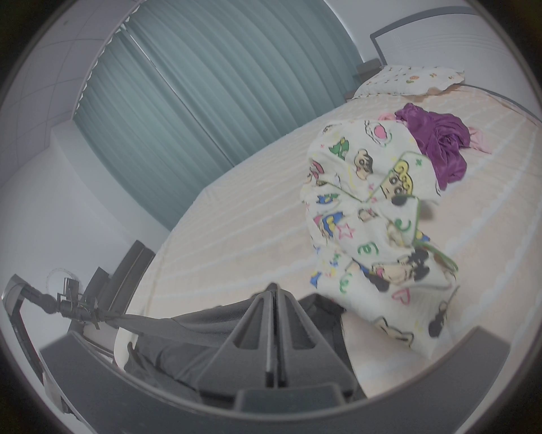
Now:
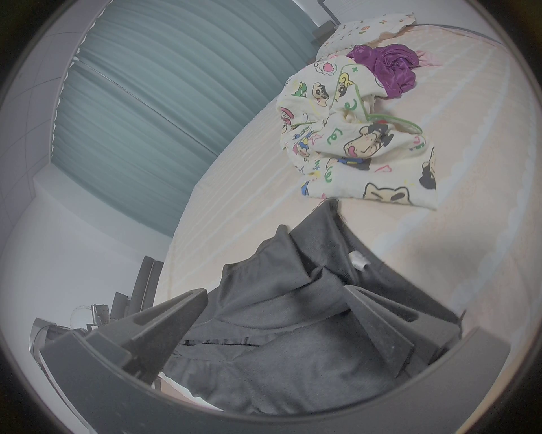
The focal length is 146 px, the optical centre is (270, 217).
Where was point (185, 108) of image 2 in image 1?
[214, 109]
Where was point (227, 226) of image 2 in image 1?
[223, 267]
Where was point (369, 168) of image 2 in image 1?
[388, 288]
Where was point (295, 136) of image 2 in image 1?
[319, 199]
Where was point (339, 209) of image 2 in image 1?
[342, 318]
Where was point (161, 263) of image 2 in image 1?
[151, 254]
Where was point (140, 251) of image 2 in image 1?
[134, 234]
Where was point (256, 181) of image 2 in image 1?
[265, 228]
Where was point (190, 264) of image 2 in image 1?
[177, 283]
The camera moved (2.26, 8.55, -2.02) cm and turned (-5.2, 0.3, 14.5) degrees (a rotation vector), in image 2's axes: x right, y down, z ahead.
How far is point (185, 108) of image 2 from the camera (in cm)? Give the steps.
In image 1: (214, 109)
Lens distortion: too large to triangulate
Depth ≈ 107.0 cm
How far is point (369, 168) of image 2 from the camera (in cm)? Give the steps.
In image 1: (388, 288)
Lens distortion: too large to triangulate
Depth ≈ 14.3 cm
